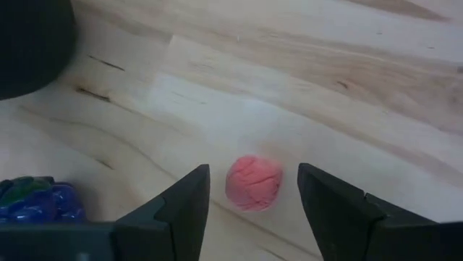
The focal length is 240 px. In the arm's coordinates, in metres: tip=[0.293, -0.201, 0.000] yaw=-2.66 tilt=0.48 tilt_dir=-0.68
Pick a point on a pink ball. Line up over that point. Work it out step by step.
Pink ball: pixel (255, 175)
Where the gripper would land: (257, 170)
Gap right in the picture: about -0.001 m
Gap up in the picture: about -0.003 m
Picture right, in the arm's axes = (cos(yaw), sin(yaw)) = (cos(-2.66), sin(-2.66)) = (-0.886, -0.463)
Picture up, in the arm's axes = (-sin(yaw), cos(yaw)) = (0.463, -0.886)
Move = gap right * picture right + gap up * picture up = -0.001 * (-0.886, -0.463) + (-0.003) * (0.463, -0.886) = (-0.001, 0.003) m
Goal = tip + move = (0.293, -0.201) + (-0.001, 0.003) = (0.292, -0.198) m
Length of the move = sqrt((-0.001)^2 + 0.003^2) = 0.003 m
Lined up before the move (within 0.02 m)? 0.003 < 0.02, so yes
